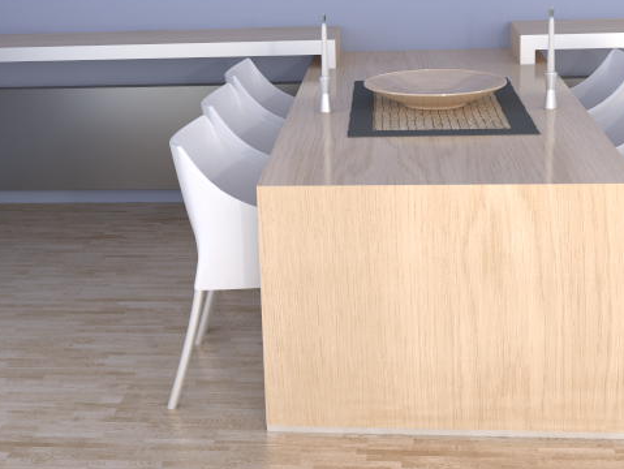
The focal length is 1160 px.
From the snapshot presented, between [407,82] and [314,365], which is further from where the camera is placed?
[407,82]

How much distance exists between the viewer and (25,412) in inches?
136

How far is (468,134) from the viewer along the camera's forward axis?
3.60m

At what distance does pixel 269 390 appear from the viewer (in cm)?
328

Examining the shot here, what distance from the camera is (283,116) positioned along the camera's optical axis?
15.8 feet

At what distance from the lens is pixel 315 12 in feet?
17.3

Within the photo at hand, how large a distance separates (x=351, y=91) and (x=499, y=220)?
1.41m

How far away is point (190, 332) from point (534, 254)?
1016mm

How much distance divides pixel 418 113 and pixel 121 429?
145 cm

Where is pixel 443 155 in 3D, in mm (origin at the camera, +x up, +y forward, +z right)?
(229, 3364, 379)

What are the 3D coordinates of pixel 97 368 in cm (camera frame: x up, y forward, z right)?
(-43, 375, -70)

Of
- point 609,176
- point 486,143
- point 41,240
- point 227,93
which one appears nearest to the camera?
point 609,176

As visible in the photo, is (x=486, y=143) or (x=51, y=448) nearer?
(x=51, y=448)

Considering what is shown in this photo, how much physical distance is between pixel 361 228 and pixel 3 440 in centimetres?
119

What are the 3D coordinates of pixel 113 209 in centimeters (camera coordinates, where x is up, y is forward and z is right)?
(12, 550, -95)

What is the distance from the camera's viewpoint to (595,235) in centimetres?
307

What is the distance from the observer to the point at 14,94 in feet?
17.7

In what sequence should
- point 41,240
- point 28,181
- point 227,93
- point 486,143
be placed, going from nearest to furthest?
point 486,143
point 227,93
point 41,240
point 28,181

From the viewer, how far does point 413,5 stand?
5226mm

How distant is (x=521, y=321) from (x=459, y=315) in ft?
0.54

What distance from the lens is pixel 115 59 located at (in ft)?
17.7

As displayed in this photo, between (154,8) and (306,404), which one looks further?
(154,8)

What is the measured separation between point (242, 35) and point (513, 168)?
7.07 ft
